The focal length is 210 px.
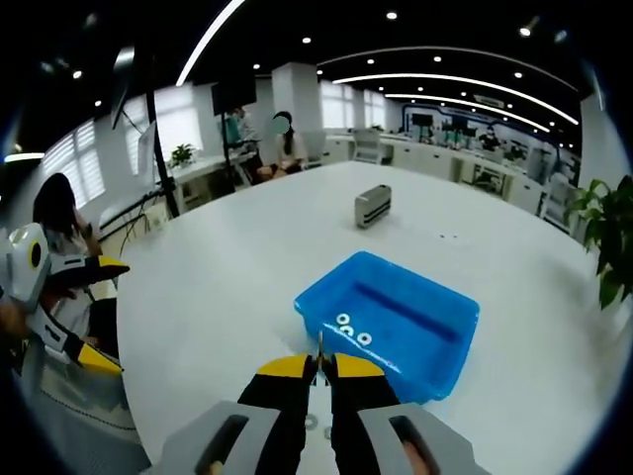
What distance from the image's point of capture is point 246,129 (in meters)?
1.565

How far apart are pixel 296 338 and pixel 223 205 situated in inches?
21.44

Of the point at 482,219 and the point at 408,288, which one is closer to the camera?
the point at 408,288

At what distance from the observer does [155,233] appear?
0.497m

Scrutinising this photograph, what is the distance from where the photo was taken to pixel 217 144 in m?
3.400

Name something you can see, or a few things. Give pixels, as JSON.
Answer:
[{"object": "tweezers", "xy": [318, 345]}]

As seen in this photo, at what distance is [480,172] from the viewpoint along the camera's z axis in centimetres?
309.6

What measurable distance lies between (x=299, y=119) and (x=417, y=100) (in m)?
4.163

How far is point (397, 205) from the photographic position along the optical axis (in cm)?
52.2

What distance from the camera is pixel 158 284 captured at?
0.998 feet

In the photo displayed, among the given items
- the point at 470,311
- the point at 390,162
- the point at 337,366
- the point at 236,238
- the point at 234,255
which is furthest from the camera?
the point at 390,162

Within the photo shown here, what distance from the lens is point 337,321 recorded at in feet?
0.767

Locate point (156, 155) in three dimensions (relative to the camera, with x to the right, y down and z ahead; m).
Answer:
(-0.642, -0.390, 0.577)

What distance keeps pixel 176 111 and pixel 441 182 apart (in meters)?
4.320

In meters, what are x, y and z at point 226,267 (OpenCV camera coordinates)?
(-0.158, 0.023, 0.338)

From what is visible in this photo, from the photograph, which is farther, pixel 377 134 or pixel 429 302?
pixel 377 134

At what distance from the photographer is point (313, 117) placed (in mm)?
3638

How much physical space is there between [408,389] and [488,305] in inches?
7.83
